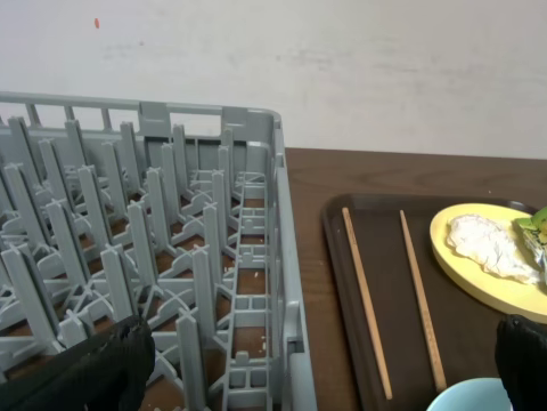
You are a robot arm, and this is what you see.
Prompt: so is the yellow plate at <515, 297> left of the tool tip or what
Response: No.

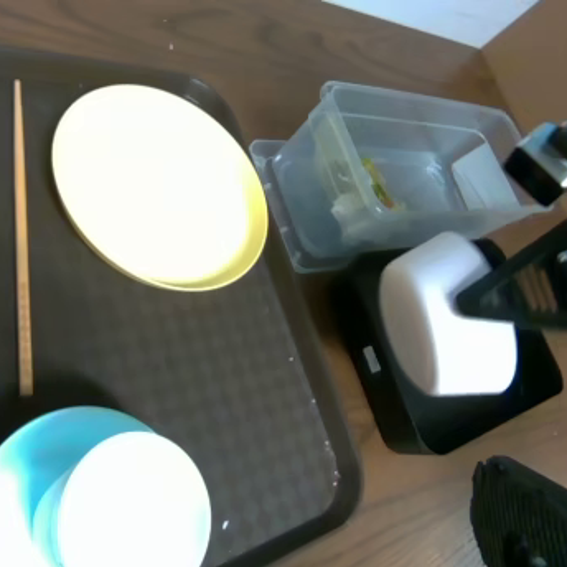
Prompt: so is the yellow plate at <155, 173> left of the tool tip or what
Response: Yes.

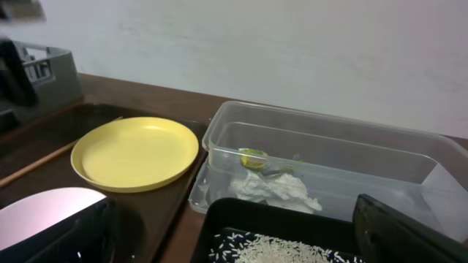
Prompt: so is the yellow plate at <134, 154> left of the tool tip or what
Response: Yes.

